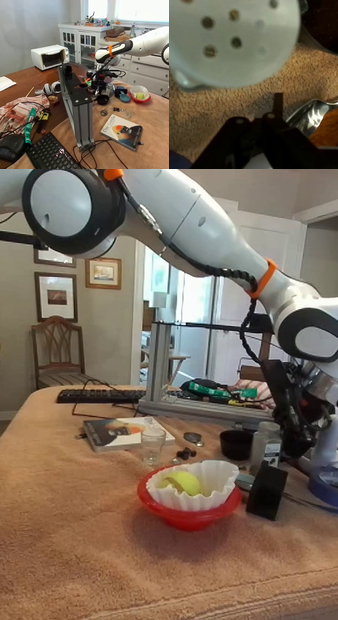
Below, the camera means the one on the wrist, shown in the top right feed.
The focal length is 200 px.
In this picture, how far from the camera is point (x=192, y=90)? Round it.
Looks like 3 inches.
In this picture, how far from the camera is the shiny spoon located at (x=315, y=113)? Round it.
Looks like 7 inches.
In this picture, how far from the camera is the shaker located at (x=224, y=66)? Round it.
Looks like 2 inches.
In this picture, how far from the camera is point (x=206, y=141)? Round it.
Looks like 6 inches.
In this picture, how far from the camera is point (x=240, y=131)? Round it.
Looks like 4 inches.
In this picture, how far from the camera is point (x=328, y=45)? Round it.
Looks like 7 inches.
